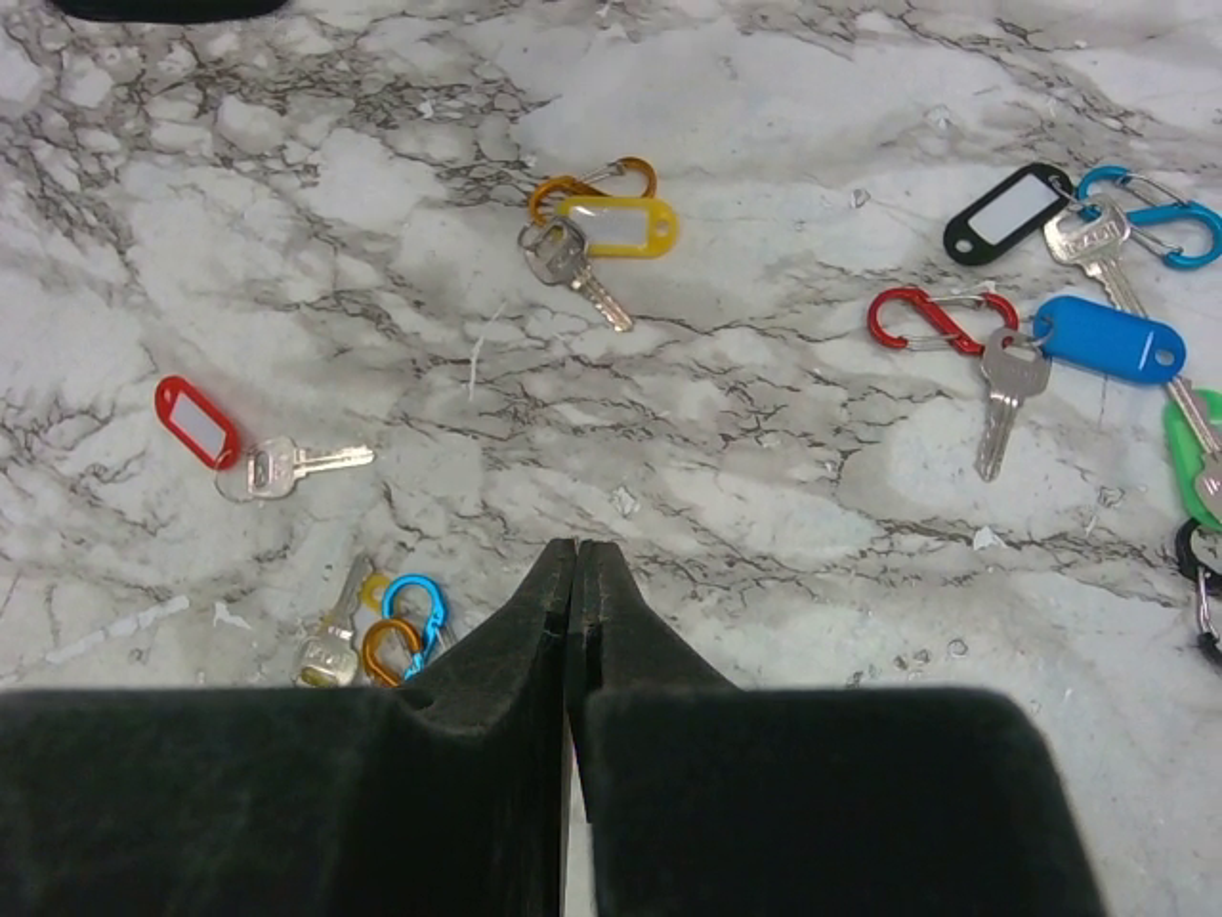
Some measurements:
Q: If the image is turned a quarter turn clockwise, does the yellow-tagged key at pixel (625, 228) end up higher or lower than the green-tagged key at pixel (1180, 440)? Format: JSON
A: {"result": "higher"}
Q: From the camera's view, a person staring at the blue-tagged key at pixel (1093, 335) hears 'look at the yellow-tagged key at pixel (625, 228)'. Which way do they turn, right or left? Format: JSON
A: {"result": "left"}
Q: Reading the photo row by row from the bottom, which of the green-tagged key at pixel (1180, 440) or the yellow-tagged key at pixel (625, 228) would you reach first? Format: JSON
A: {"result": "the green-tagged key"}
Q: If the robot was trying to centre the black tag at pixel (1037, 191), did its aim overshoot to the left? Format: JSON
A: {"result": "yes"}
